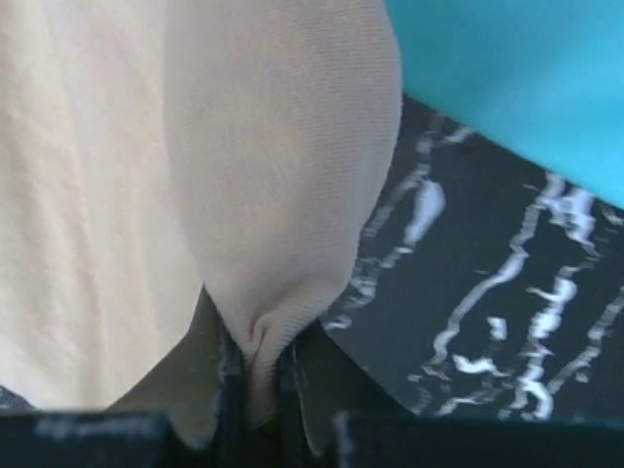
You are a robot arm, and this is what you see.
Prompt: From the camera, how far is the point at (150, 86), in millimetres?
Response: It's about 182 mm away.

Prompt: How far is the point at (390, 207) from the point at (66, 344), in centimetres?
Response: About 13.2 cm, straight-line.

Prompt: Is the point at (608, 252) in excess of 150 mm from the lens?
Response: Yes.

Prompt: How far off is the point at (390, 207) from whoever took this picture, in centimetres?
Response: Roughly 24.9 cm from the viewpoint.

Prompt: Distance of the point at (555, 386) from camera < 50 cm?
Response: Yes.

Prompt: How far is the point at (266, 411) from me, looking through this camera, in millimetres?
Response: Somewhere near 97 mm.

